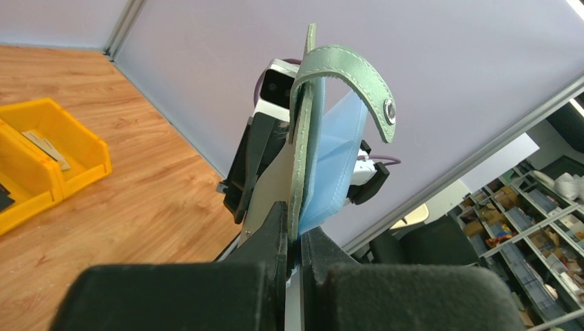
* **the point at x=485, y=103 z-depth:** 757 mm
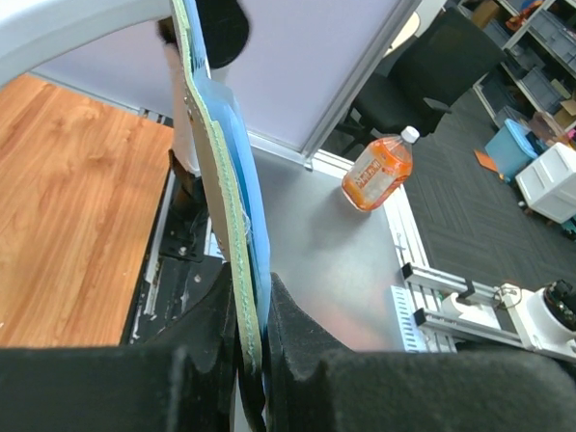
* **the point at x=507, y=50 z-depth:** 4975 mm
